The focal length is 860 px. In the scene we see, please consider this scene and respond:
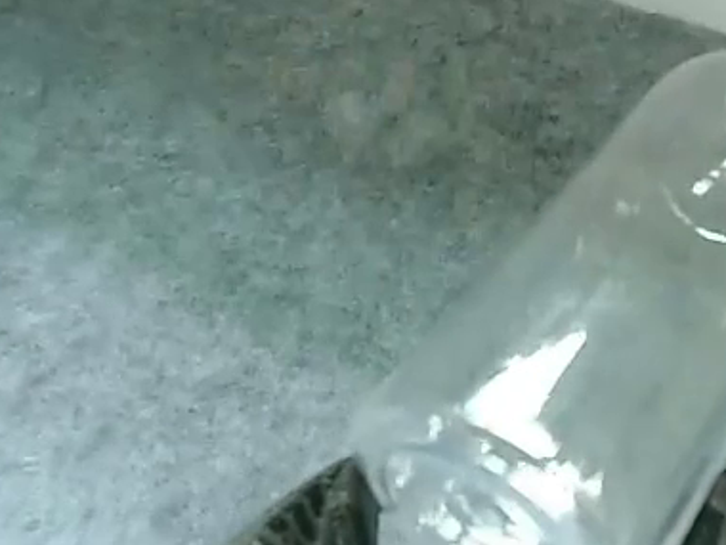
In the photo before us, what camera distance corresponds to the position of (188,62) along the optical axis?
29.0cm

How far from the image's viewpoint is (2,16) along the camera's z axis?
1.031 feet

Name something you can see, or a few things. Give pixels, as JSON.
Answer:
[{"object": "gripped bottle", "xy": [621, 358]}]

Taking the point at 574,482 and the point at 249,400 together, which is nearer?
the point at 574,482

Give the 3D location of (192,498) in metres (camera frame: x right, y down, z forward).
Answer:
(-0.038, 0.051, 0.199)

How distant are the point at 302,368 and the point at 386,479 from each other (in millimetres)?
89

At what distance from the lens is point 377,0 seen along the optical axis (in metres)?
0.299

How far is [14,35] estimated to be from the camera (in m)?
0.307

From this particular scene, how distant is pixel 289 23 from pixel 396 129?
63mm

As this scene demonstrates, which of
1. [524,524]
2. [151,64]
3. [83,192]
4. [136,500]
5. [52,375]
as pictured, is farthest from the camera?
[151,64]

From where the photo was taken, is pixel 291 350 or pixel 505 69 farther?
pixel 505 69

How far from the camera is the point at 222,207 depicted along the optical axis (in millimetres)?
251

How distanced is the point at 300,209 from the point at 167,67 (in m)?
0.077

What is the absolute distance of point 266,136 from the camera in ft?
0.873

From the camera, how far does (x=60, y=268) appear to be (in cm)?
24.3

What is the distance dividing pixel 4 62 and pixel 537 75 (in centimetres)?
17.1

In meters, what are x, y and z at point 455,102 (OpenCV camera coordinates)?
(0.028, -0.052, 0.266)

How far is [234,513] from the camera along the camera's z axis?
195 mm
